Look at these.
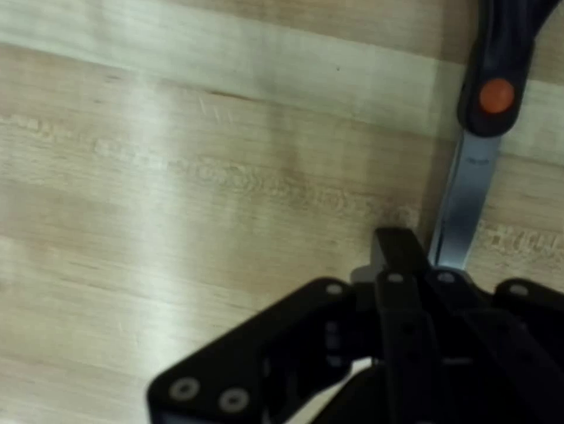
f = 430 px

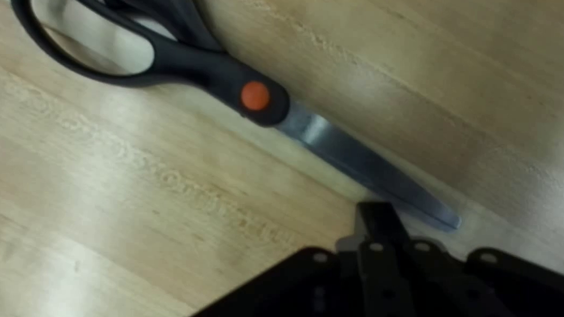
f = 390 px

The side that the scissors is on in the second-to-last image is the right.
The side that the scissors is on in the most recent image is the left.
